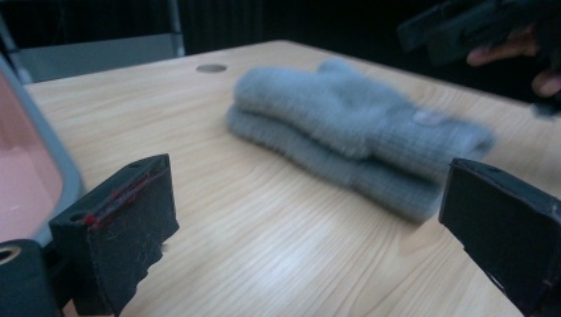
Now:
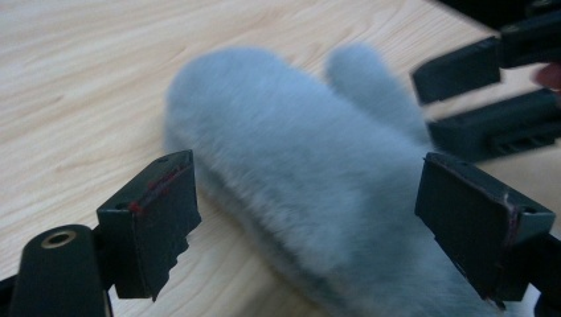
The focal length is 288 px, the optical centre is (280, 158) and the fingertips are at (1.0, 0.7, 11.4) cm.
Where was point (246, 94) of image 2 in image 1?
[278, 73]
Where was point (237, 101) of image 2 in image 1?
[275, 76]
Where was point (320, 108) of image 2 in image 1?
[314, 77]
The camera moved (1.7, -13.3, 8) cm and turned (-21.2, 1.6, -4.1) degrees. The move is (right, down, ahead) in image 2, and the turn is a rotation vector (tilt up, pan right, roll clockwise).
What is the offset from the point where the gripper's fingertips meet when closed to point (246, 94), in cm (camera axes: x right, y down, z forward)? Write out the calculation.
Same point in image 1: (278, 73)
Lens distortion: small
Without the rotation = (278, 73) rotated by (21.2, -1.6, 4.1) degrees = (280, -64)
Parallax in y = -64 - 94 = -158 px
Pixels from centre = -64 - 158 = -222 px
Depth = (focal length · move down - pixels from centre · move ahead) / parallax = (288 · (-13.3) - (-222) · 8) / (-158) = (-3830.4 - (-1776)) / (-158) = -2054.4 / (-158) = 13.0 cm
Right of the camera = (x - centre x) · depth / focal length = (246 - 280) · 13.0 / 288 = -1.5 cm
Down from the camera = (y - centre y) · depth / focal length = (94 - 158) · 13.0 / 288 = -2.9 cm
Offset = (right, down, depth) - fingertips = (-1.5, -2.9, 13.0) - (1.0, 0.7, 11.4) = (-2.5, -3.6, 1.6) cm
Between the fingers? no
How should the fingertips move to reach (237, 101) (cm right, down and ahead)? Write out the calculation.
Same point in image 1: (275, 76)
Lens distortion: small
Without the rotation = (275, 76) rotated by (21.2, -1.6, 4.1) degrees = (276, -60)
Parallax in y = -60 - 101 = -161 px
Pixels from centre = -60 - 158 = -218 px
Depth = (focal length · move down - pixels from centre · move ahead) / parallax = (288 · (-13.3) - (-218) · 8) / (-161) = (-3830.4 - (-1744)) / (-161) = -2086.4 / (-161) = 13.0 cm
Right of the camera = (x - centre x) · depth / focal length = (237 - 280) · 13.0 / 288 = -1.9 cm
Down from the camera = (y - centre y) · depth / focal length = (101 - 158) · 13.0 / 288 = -2.6 cm
Offset = (right, down, depth) - fingertips = (-1.9, -2.6, 13.0) - (1.0, 0.7, 11.4) = (-2.9, -3.3, 1.6) cm
Between the fingers? no
